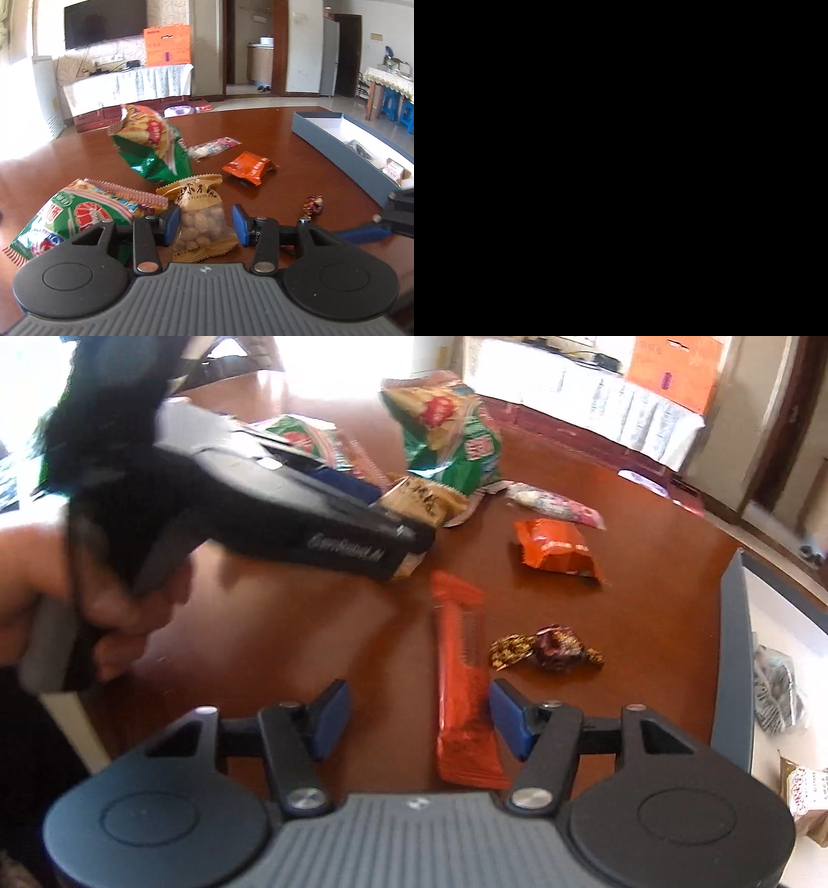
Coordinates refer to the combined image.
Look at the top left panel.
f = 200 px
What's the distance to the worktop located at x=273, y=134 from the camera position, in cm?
36.5cm
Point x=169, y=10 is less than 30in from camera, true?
No
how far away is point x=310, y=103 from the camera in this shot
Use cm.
233.5cm
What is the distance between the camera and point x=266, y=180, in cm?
24.5cm
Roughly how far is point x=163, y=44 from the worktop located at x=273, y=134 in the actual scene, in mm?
1549mm
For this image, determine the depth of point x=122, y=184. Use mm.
243mm
